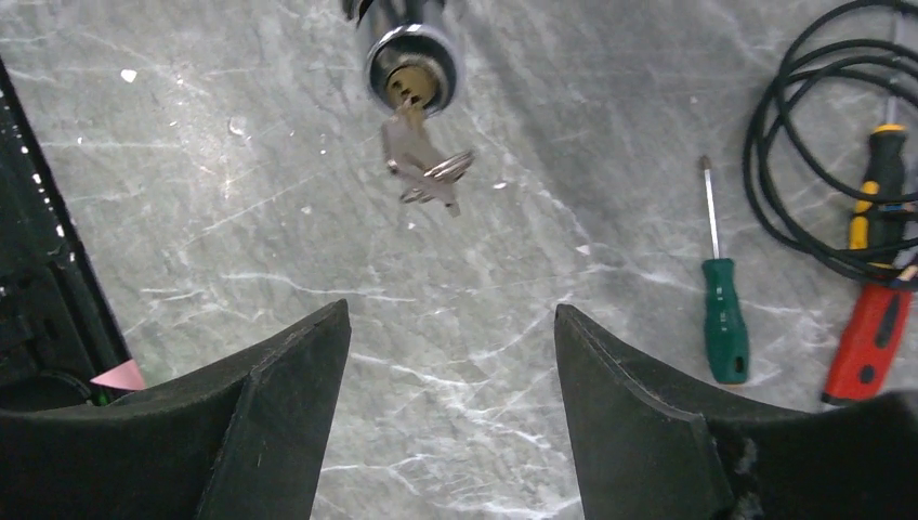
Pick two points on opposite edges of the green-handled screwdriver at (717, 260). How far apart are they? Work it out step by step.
True size: about 15.9 cm
Edges: (706, 156), (731, 384)
Size in the image = sqrt((731 - 706)^2 + (384 - 156)^2) = 229 px
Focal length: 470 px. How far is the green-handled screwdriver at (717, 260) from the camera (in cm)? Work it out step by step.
Distance = focal length * true size / size in the image = 470 * 15.9 / 229 = 32.6 cm
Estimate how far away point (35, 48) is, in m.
0.315
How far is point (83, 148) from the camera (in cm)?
31.7
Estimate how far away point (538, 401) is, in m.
0.334
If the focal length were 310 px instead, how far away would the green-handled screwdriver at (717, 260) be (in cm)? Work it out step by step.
Distance = focal length * true size / size in the image = 310 * 15.9 / 229 = 21.5 cm
